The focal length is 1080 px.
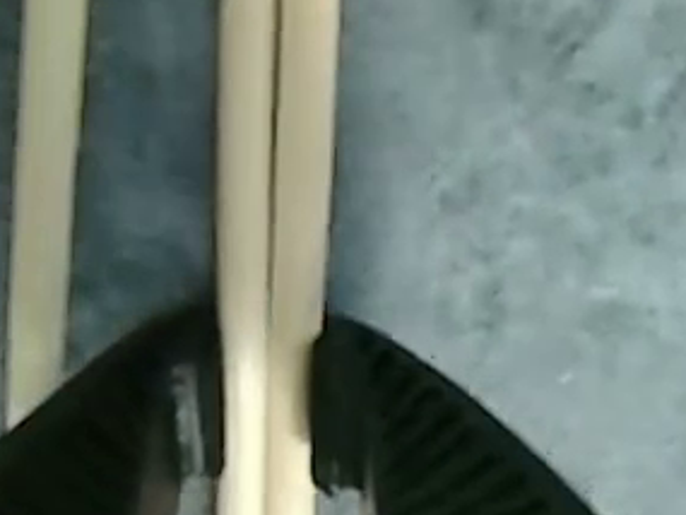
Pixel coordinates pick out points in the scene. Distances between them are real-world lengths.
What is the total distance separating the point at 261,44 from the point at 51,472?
0.174 feet

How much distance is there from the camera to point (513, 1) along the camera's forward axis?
129 mm

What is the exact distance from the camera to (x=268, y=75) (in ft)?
0.42

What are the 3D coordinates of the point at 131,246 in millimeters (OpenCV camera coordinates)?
(-27, -1, 137)

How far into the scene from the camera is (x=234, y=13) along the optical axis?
0.406 ft

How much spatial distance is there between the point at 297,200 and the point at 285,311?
0.01 m

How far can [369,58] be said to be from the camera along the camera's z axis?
13.0cm

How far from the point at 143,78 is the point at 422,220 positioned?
3.9cm

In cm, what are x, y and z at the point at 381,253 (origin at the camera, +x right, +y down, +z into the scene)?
(0.5, 0.0, 13.9)

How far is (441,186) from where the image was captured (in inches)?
5.37

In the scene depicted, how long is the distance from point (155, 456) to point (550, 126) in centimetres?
6.2

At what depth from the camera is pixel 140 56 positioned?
0.13 metres

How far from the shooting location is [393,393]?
11.6 centimetres

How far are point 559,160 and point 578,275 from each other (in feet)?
0.05

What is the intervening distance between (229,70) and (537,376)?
5.9cm

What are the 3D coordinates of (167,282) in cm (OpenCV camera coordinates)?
(-2.2, 0.3, 13.9)

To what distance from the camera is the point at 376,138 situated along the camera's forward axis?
133 millimetres

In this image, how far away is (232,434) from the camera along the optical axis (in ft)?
0.43
